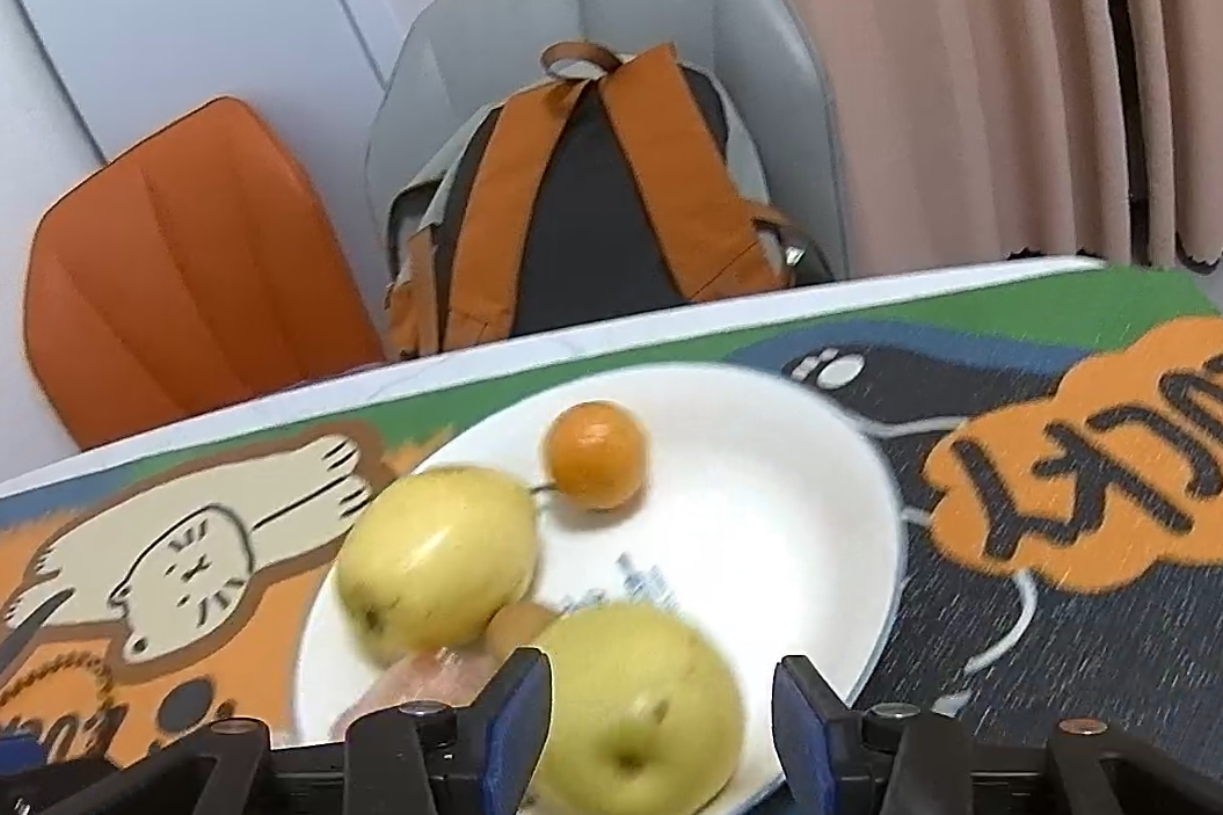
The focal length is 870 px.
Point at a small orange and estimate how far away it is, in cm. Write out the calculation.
Position in the image: (590, 448)
Edge pixels: (594, 401), (594, 510)
Span in pixels = 510 - 401 = 109 px
True span ~ 4.0 cm
Depth = focal length * true span / span in pixels = 870 * 4.0 / 109 = 31.9 cm
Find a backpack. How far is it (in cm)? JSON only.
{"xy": [590, 197], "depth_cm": 66.5}
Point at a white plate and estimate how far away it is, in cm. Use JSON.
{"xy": [764, 521], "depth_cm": 29.8}
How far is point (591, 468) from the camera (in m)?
0.307
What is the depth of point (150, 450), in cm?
56.0
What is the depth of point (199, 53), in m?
0.940
